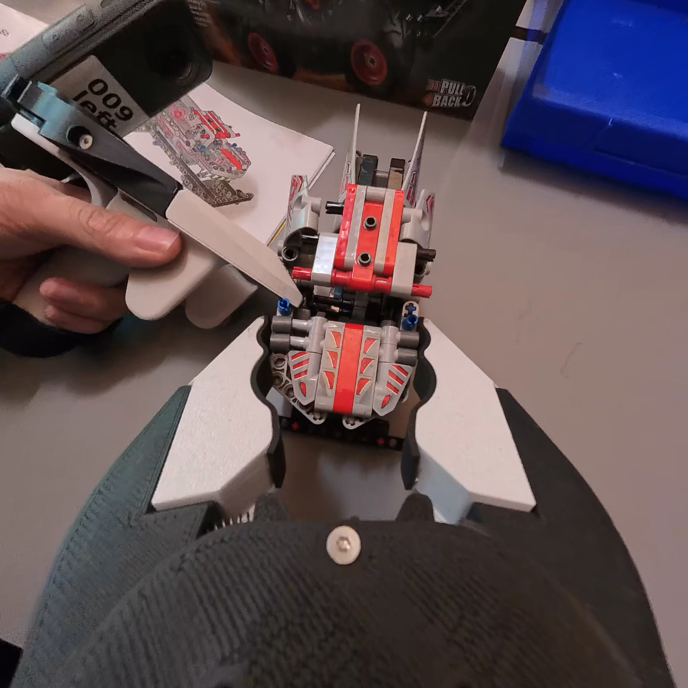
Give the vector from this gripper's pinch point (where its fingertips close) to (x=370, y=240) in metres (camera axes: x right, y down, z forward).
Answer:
(0.011, -0.028, -0.035)

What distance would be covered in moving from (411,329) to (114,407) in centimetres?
18.9

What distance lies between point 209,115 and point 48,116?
6.91 inches

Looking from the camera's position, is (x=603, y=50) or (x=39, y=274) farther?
(x=603, y=50)

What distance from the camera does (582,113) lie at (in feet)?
0.664

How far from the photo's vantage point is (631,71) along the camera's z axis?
0.287 meters

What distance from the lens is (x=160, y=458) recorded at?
0.222ft

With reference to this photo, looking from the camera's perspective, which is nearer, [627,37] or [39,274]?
[39,274]

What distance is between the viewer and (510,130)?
228mm

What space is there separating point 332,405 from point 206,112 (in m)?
0.284

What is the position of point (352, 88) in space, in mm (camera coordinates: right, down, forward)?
(8, -234, 265)

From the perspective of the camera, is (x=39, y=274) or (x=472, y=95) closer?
(x=39, y=274)

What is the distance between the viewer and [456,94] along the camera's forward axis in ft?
0.812

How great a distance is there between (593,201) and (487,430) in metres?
0.279

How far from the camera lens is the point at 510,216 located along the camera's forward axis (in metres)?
0.235

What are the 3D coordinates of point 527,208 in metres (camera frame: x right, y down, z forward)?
(0.151, -0.112, 0.238)

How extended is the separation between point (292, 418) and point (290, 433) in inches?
0.53

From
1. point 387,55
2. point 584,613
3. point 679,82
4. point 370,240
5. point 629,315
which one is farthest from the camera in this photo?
point 679,82

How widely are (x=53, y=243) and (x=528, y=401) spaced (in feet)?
0.884

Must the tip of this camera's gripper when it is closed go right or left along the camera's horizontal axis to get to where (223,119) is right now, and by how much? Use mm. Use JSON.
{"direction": "left", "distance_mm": 104}

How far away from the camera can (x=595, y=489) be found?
0.580 feet

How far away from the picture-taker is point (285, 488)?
0.563 ft

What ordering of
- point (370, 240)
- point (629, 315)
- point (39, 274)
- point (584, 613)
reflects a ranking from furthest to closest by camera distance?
point (629, 315)
point (39, 274)
point (370, 240)
point (584, 613)

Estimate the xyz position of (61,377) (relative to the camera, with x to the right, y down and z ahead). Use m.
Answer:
(-0.182, 0.022, 0.186)

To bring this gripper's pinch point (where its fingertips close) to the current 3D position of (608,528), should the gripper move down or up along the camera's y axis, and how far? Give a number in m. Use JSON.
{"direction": "down", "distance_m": 0.050}

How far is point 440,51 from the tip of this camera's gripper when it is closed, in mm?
235

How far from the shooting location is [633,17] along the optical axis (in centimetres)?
31.2
